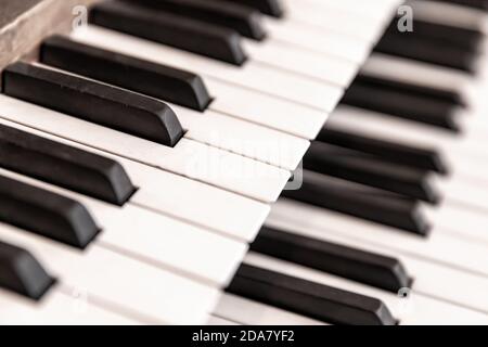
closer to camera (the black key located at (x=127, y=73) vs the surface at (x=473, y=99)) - the black key located at (x=127, y=73)
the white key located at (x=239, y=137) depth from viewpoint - 22 inches
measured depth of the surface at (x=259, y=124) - 22 inches
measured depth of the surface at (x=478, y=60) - 30 inches
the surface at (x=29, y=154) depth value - 20 inches
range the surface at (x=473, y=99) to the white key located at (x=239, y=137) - 9 inches
